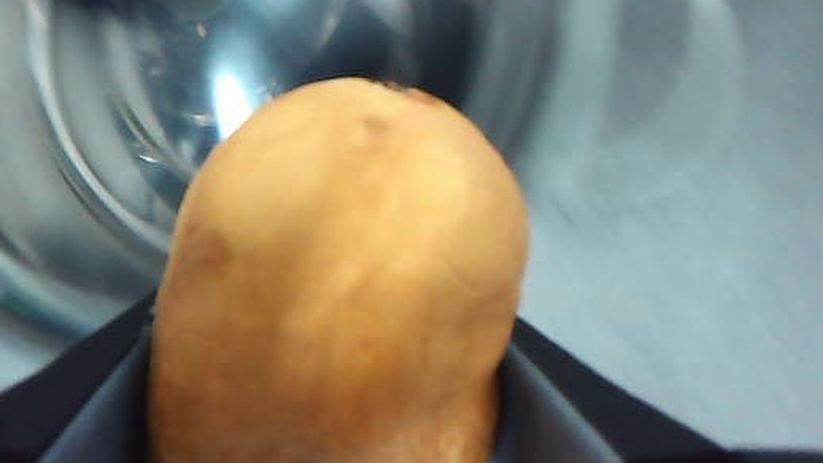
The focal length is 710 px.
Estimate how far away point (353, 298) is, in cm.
8.8
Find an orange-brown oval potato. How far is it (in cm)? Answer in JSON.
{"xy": [340, 290], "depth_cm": 8.8}
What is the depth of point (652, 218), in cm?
30.5
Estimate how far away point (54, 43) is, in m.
0.323
